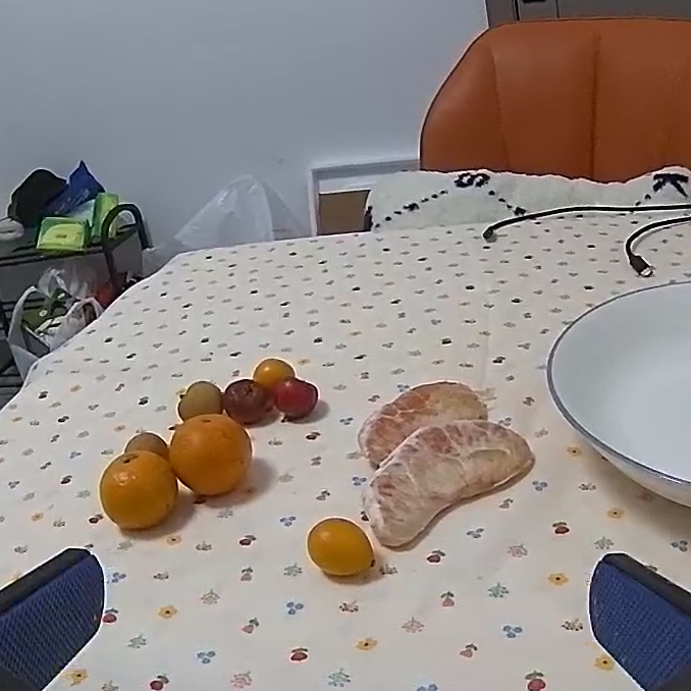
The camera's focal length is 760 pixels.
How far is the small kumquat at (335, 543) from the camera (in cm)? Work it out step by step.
True span: about 2.8 cm
Endpoints: (316, 524), (364, 572)
Span in the image = sqrt((364 - 316)^2 + (572 - 524)^2) = 68 px
Distance = focal length * true span / span in the image = 760 * 2.8 / 68 = 31.3 cm
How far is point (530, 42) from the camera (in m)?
1.036
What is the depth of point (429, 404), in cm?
39.3
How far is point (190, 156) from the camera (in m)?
1.990
